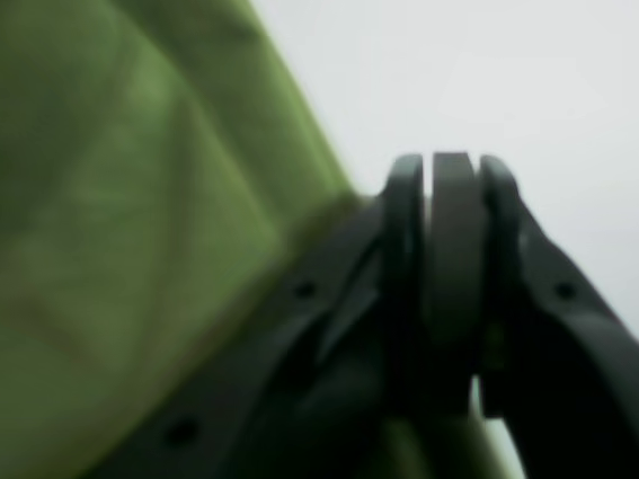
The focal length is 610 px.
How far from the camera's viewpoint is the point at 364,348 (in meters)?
0.089

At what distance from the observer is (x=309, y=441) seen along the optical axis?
0.079 metres

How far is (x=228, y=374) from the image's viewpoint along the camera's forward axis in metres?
0.073

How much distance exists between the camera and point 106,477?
0.203 feet

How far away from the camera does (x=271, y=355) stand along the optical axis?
0.075m

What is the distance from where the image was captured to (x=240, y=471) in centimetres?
6.3

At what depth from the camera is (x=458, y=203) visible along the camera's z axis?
0.321ft

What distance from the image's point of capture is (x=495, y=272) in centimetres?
9.3

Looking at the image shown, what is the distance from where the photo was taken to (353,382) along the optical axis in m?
0.088
